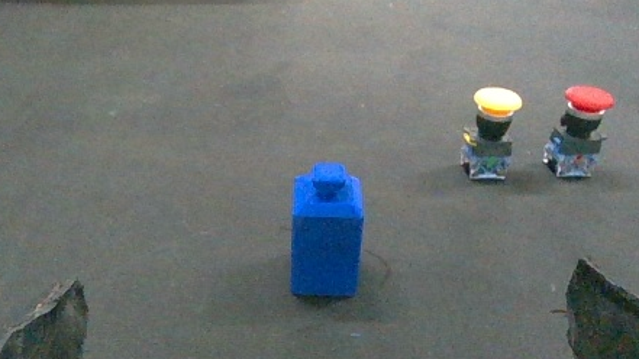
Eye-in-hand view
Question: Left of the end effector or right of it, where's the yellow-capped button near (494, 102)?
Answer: That's right.

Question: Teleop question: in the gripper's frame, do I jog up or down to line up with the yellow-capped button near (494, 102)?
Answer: Move the gripper down.

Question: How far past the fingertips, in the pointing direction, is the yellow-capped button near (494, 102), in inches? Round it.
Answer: Around 15 inches forward.

